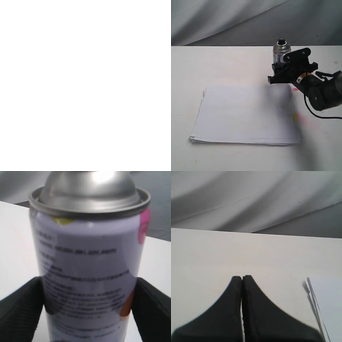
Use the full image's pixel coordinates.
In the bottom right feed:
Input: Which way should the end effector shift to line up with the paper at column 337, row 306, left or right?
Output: Right
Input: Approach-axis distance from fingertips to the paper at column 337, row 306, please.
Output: ~178 millimetres
